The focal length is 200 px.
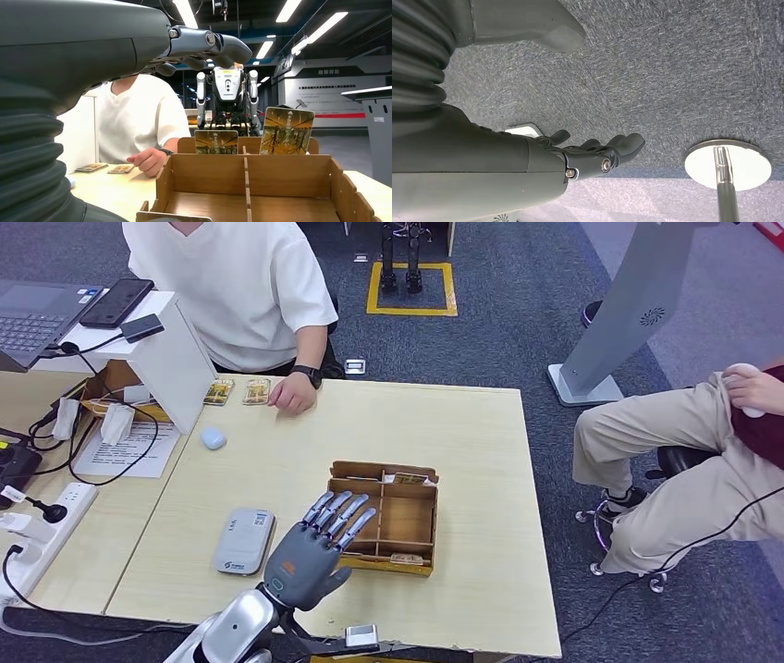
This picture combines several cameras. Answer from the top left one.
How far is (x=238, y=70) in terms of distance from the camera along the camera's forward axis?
1.955 m
